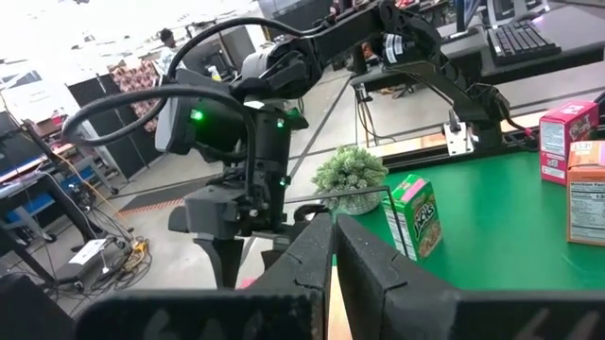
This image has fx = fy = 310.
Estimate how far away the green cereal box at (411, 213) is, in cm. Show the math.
Real size: about 12.6 cm
Edges: (403, 181), (424, 257)
Size in the image = sqrt((424 - 403)^2 + (257 - 181)^2) = 79 px
Depth = focal length * real size / size in the image = 310 * 12.6 / 79 = 49.4 cm
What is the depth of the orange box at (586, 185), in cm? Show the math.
Real size: about 13.4 cm
Edges: (586, 142), (586, 243)
Size in the image = 243 - 142 = 101 px
Depth = focal length * real size / size in the image = 310 * 13.4 / 101 = 41.1 cm
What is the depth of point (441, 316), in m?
0.038
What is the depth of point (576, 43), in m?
0.857
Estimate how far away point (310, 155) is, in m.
3.266
